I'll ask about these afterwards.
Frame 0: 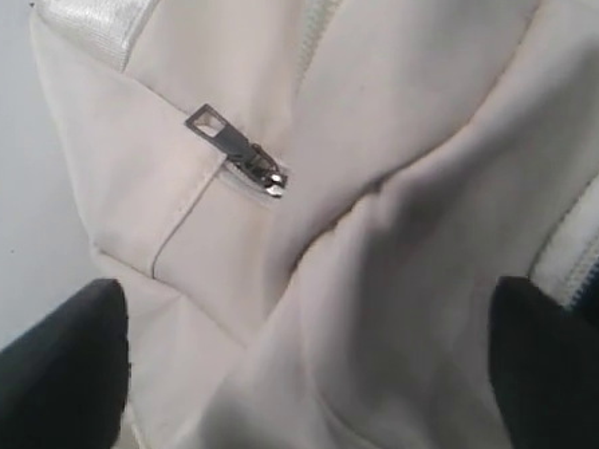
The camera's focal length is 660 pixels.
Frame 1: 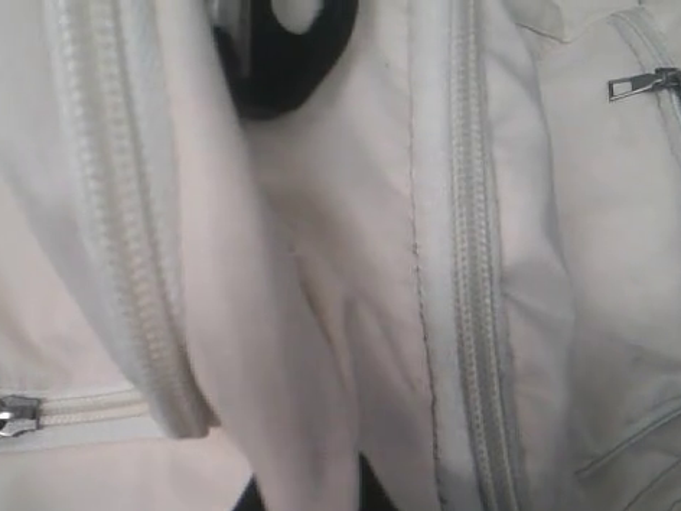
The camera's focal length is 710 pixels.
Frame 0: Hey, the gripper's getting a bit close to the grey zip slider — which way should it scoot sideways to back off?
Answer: right
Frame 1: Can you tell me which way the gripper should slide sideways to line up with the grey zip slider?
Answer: right
